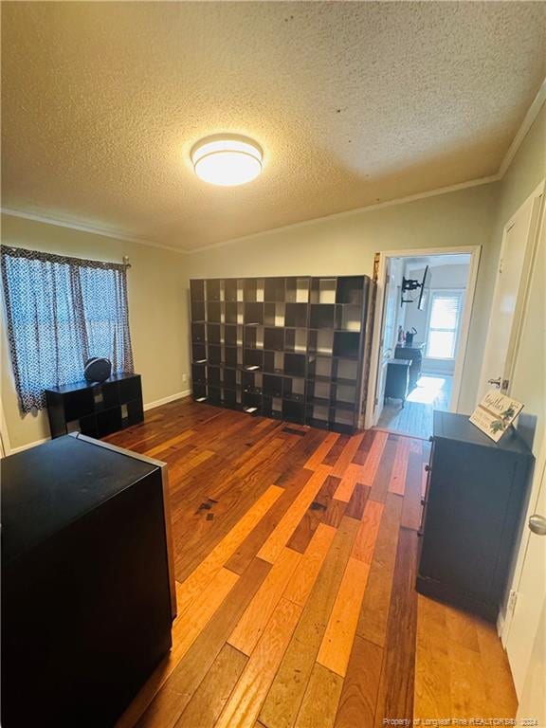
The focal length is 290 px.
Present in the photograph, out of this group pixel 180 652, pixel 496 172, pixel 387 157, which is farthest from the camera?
pixel 496 172

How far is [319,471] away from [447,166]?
2862 millimetres

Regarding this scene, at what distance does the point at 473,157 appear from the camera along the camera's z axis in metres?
2.33

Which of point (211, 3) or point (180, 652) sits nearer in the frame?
point (211, 3)

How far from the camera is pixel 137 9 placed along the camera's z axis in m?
1.10

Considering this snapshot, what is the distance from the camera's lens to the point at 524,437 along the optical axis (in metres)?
1.39

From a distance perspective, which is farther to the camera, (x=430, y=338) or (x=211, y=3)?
(x=430, y=338)

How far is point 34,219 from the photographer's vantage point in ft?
9.34

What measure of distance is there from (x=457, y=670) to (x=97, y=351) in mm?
3917

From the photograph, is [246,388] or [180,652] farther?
[246,388]

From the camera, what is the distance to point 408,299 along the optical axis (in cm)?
665

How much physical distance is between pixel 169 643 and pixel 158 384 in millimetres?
3466

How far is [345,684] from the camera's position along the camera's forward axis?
46.8 inches

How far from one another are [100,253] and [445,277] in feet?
22.2

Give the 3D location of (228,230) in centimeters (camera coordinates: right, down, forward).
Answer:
(-58, -174, 382)

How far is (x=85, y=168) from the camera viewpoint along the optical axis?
6.84 feet

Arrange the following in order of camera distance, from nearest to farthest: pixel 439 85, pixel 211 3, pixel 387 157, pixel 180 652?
pixel 211 3
pixel 180 652
pixel 439 85
pixel 387 157

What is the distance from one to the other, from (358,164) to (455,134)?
25.7 inches

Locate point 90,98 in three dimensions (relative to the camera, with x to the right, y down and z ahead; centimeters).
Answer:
(-93, -135, 148)

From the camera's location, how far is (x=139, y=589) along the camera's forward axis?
1.06 meters

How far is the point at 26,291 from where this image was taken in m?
2.78

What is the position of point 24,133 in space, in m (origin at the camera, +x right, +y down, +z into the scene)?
(-1.43, -1.32, 1.68)

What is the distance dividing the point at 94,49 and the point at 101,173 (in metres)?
1.08
